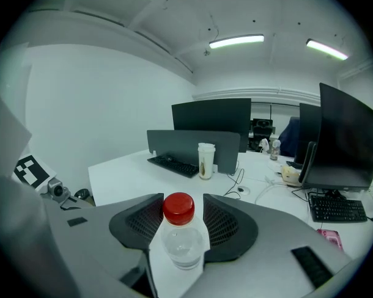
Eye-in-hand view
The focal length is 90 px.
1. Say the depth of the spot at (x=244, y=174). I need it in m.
0.518
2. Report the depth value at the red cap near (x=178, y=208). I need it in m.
0.094
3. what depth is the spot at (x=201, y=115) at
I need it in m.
0.640
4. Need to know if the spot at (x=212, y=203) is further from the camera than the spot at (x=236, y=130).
nope
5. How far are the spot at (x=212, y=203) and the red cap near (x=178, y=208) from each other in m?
0.039
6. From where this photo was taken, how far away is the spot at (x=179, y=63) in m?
2.218
